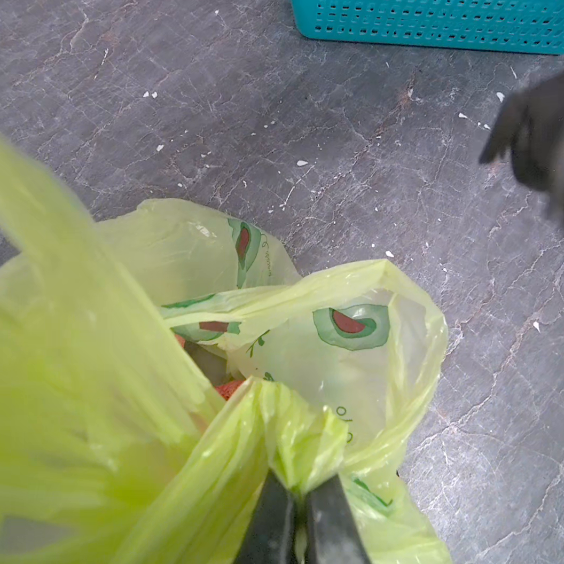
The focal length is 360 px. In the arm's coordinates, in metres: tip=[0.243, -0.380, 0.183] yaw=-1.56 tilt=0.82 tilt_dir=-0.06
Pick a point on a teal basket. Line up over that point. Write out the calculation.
Teal basket: pixel (534, 3)
Going straight down, the gripper lands at: (282, 424)
Gap right in the image ≈ 0.203 m
Gap up in the image ≈ 0.305 m
Image right, in the arm's axes = (cos(yaw), sin(yaw)) = (cos(-1.56), sin(-1.56)) = (0.011, -1.000)
Image up, in the arm's axes = (-sin(yaw), cos(yaw)) = (1.000, 0.011)
Move = gap right × image right + gap up × image up = 0.203 × (0.011, -1.000) + 0.305 × (1.000, 0.011) = (0.307, -0.200) m
New position = tip + move = (0.243, -0.380) + (0.307, -0.200) = (0.550, -0.580) m
Length of the move = √(0.307² + (-0.200)²) = 0.366 m
Lined up before the move (within 0.02 m)? 0.366 ≥ 0.02, so no
